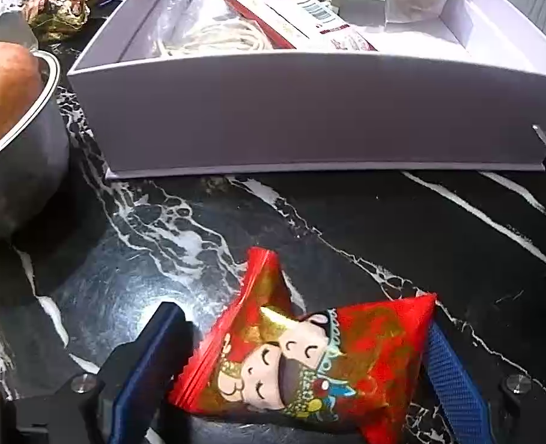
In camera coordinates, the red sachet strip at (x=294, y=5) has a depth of 21 centimeters.
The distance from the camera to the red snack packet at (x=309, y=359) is 9 centimeters.
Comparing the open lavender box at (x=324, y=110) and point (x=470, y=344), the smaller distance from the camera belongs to point (x=470, y=344).
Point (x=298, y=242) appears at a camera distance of 14 centimeters.
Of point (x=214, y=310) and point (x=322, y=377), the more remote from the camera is point (x=214, y=310).
